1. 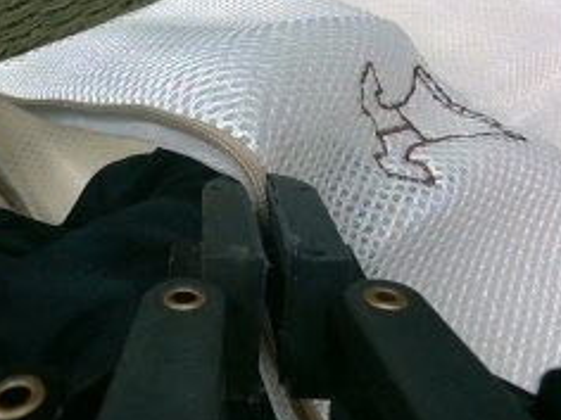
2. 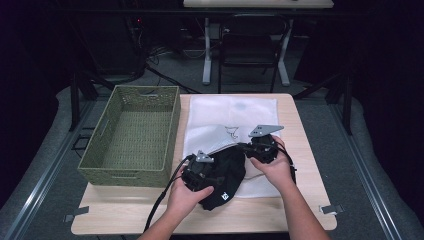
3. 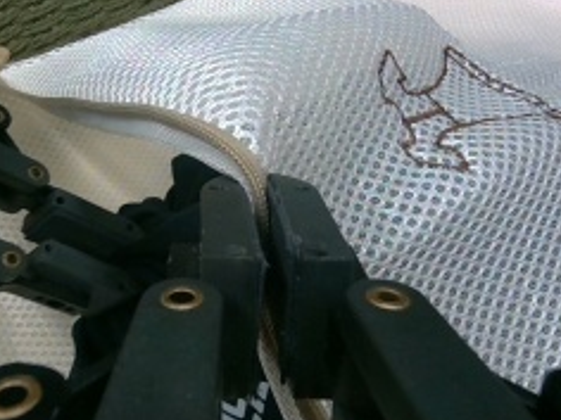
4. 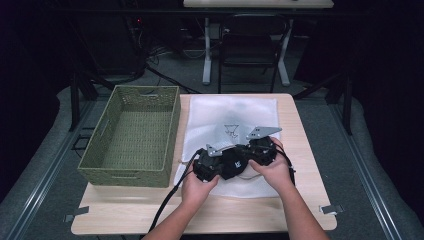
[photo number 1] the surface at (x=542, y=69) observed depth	31.7 cm.
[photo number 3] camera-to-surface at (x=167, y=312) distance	7.1 cm.
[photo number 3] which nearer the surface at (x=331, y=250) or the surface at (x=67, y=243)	The surface at (x=331, y=250).
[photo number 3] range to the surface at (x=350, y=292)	7.8 cm.
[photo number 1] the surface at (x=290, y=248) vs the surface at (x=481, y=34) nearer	The surface at (x=290, y=248).
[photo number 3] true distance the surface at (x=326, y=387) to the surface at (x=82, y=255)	10.1 cm.
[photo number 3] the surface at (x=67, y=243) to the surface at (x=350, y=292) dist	12.0 cm.
